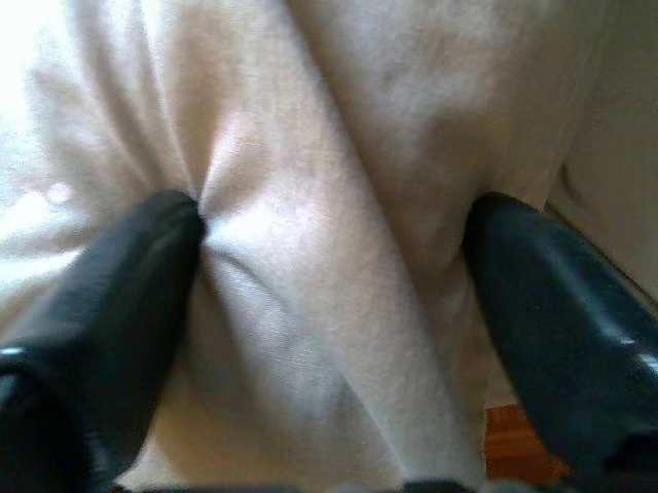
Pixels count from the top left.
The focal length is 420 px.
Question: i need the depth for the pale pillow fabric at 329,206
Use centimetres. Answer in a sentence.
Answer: The distance from the camera to the pale pillow fabric at 329,206 is 6.8 cm.

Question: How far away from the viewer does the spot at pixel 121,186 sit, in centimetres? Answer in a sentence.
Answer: From the viewpoint of this photo, the spot at pixel 121,186 is 8.7 cm away.

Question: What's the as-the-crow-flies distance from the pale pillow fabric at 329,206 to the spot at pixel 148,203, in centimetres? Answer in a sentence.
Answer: The actual distance between the pale pillow fabric at 329,206 and the spot at pixel 148,203 is close to 3.7 cm.

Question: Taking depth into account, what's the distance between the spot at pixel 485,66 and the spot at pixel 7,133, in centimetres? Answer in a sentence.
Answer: The direct distance between the spot at pixel 485,66 and the spot at pixel 7,133 works out to 9.6 cm.

